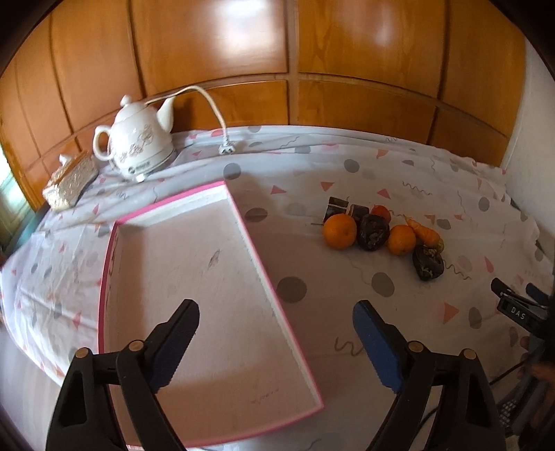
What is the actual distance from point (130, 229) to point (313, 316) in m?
0.288

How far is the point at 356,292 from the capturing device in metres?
0.210

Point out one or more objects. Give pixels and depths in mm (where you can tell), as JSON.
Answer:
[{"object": "white ceramic kettle", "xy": [139, 149], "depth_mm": 349}, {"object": "pink-rimmed white tray", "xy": [194, 277], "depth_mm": 224}, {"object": "carrot", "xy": [423, 232], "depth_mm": 221}, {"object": "decorated tissue box", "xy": [69, 182]}, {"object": "small red fruit", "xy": [382, 212]}]

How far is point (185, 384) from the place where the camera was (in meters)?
0.149

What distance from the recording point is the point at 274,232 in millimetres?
267

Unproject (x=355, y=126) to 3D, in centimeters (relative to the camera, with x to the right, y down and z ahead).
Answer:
(19.7, -28.4, 44.6)

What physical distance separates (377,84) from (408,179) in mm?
242

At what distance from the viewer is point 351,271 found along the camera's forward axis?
0.228m

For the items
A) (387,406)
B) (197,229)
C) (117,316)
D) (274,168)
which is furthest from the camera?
(274,168)

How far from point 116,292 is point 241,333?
0.172 meters

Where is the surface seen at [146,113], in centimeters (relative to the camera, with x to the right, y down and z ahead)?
(-27.7, -27.3, 33.2)

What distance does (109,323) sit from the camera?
0.170 metres

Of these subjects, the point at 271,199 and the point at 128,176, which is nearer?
the point at 271,199

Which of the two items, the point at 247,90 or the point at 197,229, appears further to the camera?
the point at 247,90

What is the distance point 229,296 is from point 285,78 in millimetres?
463

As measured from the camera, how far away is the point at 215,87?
393mm

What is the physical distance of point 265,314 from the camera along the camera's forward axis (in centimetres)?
19.4

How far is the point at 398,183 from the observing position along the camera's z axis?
1.151 ft
